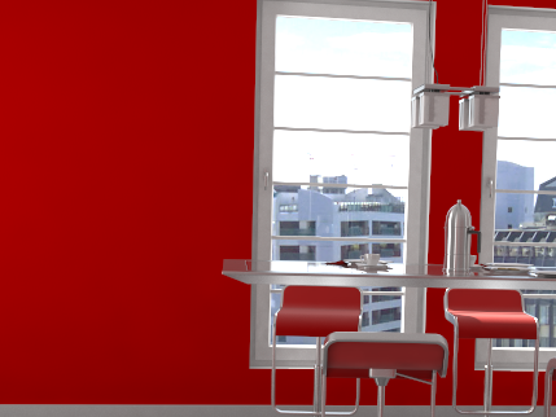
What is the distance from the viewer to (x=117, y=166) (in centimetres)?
648

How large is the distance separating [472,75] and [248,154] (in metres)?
1.35

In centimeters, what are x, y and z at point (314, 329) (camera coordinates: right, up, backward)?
(16, -55, -521)

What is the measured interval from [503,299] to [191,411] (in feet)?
6.39

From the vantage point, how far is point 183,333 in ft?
21.3

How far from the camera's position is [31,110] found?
6.46m

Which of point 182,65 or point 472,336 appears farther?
point 182,65

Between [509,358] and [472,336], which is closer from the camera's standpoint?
[472,336]

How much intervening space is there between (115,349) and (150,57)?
5.29 ft

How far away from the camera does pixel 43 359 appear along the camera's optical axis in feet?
21.3

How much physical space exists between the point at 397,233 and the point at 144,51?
68.2 inches

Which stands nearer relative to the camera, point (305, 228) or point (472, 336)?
point (472, 336)

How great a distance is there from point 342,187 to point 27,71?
1.81 metres

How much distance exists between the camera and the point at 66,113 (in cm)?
647

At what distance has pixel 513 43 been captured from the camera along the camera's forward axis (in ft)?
21.9

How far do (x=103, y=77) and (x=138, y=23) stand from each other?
0.35 m

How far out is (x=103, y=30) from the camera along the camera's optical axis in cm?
647

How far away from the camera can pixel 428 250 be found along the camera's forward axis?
6556mm

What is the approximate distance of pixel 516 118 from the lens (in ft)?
21.9

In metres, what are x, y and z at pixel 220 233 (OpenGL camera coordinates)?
(-0.31, -0.14, -6.51)

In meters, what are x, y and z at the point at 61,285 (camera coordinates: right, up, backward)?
(-1.17, -0.43, -6.48)
